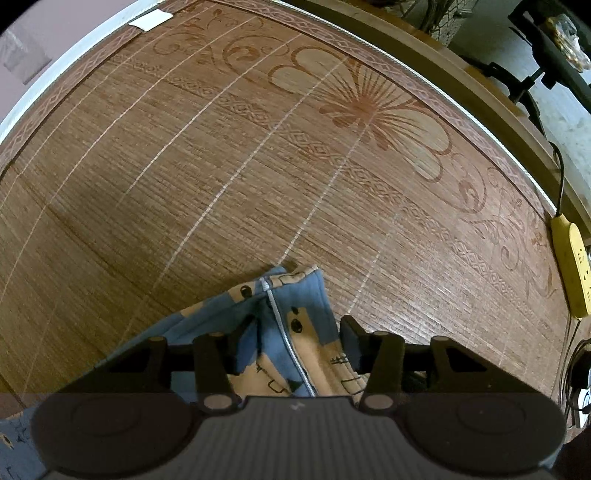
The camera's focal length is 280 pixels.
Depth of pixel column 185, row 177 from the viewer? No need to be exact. 18 cm
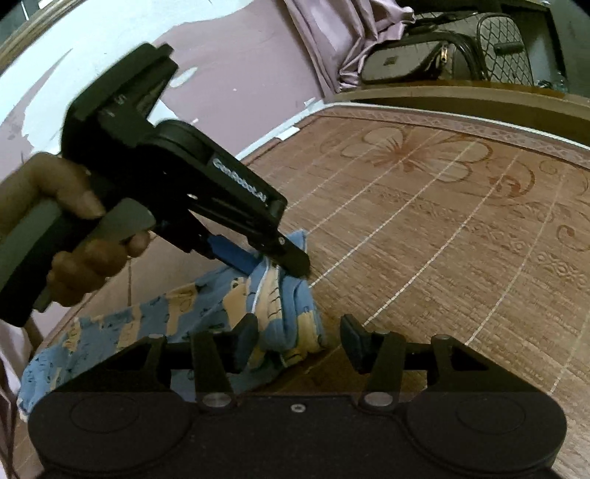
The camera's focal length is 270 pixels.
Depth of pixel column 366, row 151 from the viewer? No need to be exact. 32 cm
